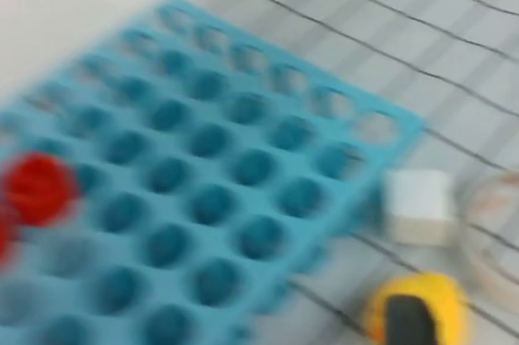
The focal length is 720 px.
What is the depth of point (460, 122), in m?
0.470
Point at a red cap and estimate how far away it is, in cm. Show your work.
Location: (38, 188)
Edges: (13, 209), (66, 165)
Apparent size = √((66 - 13)² + (209 - 165)²) = 69 px
Physical size ≈ 3.5 cm
Depth = focal length × physical size / apparent size = 720 × 3.5 / 69 = 36.5 cm
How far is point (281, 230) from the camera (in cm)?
34.9
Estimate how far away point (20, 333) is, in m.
0.326
